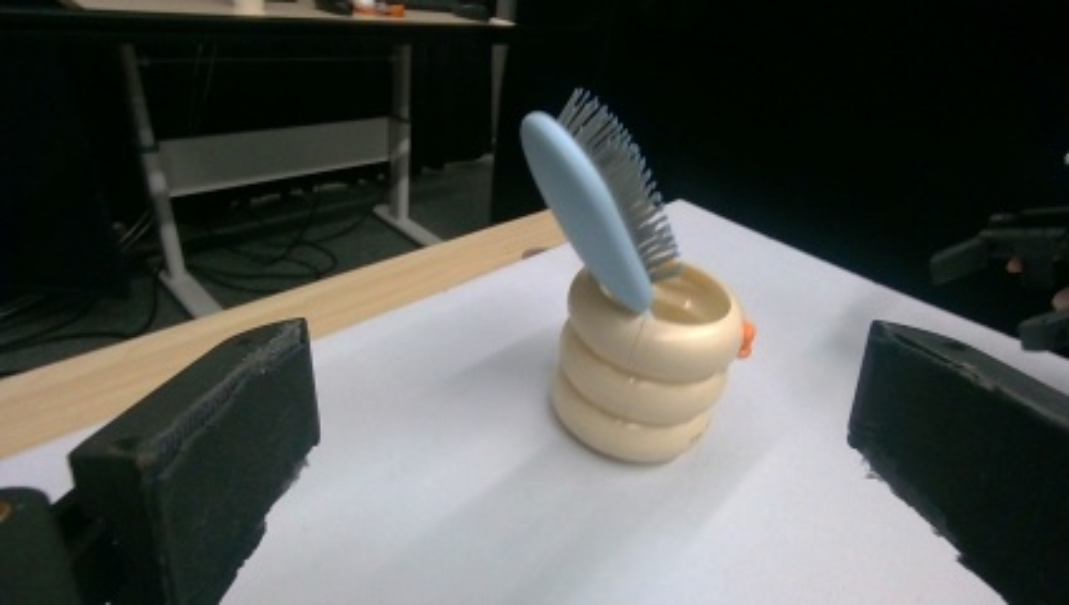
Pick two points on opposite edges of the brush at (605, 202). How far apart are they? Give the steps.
Physical size ≈ 4.4 cm
Edge pixels: (562, 224), (652, 179)
Apparent size = √((652 − 562)² + (224 − 179)²) = 101 px
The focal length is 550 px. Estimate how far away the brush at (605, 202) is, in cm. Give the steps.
Distance from the camera = focal length × physical size / apparent size = 550 × 4.4 / 101 = 24.0 cm
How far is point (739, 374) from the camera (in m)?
0.426
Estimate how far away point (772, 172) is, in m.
1.348
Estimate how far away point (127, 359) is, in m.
0.366
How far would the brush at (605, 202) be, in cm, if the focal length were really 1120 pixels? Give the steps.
Distance from the camera = focal length × physical size / apparent size = 1120 × 4.4 / 101 = 48.8 cm
